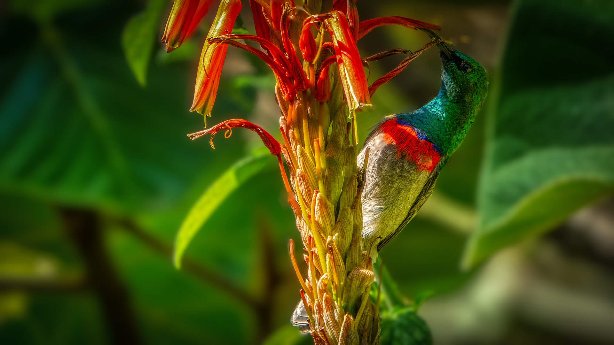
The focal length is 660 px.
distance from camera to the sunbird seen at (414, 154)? 8.6 inches.
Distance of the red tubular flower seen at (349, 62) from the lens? 7.4 inches.
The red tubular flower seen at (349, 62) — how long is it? 1.1 inches.
